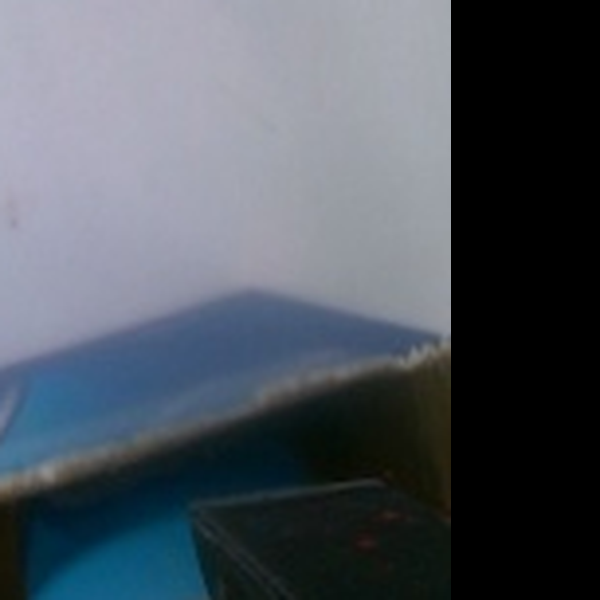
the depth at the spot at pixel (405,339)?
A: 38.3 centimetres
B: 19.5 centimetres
B
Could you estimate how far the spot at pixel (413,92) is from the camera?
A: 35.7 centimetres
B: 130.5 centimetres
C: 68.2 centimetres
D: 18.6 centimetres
A
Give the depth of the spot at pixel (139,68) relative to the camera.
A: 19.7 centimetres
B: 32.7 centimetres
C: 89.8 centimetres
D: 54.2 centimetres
B
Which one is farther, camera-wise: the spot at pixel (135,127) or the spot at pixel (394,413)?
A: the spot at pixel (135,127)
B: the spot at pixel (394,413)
A
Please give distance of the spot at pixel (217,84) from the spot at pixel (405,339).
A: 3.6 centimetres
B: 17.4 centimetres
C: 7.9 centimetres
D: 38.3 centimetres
B
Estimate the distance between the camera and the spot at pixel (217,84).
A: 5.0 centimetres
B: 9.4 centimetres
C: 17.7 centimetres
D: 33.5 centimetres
D
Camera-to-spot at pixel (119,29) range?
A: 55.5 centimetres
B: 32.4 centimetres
B
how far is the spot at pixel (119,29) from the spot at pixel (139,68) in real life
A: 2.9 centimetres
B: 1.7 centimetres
B
